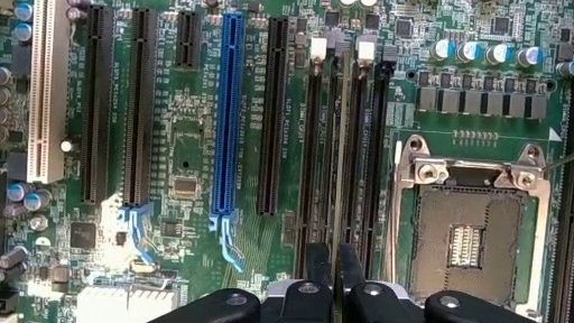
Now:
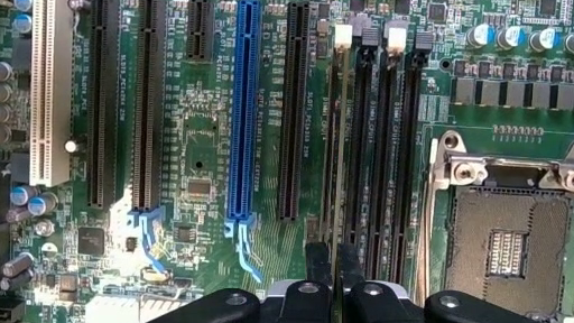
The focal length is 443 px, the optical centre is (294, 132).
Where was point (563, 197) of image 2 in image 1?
[515, 196]
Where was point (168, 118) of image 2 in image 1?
[158, 121]
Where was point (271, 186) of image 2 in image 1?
[252, 184]
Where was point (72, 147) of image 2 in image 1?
[67, 147]
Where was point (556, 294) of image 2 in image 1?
[510, 283]
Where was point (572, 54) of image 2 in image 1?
[523, 67]
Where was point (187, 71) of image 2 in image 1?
[176, 78]
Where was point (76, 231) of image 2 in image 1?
[69, 226]
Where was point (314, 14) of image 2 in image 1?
[293, 27]
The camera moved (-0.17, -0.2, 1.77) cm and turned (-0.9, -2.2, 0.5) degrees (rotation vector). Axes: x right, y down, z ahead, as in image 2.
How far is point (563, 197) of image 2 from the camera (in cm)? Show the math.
Same point in image 1: (515, 196)
Lens distortion: small
Without the rotation = (515, 196) rotated by (0.9, 2.2, -0.5) degrees = (537, 188)
Parallax in x = 537 − 563 = -26 px
Pixels from centre = 537 − 294 = 243 px
Depth = (focal length × move right − pixels from centre × move ahead) / parallax = (443 × (-0.17) − 243 × 1.77) / (-26) = (-75.31 − 430.11) / (-26) = -505.42 / (-26) = 19.4 cm
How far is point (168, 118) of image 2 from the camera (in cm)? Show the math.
Same point in image 1: (158, 121)
Lens distortion: small
Without the rotation = (158, 121) rotated by (0.9, 2.2, -0.5) degrees = (176, 115)
Parallax in x = 176 − 168 = 8 px, too small to triangulate
Estimated depth ≈ 19.0 cm
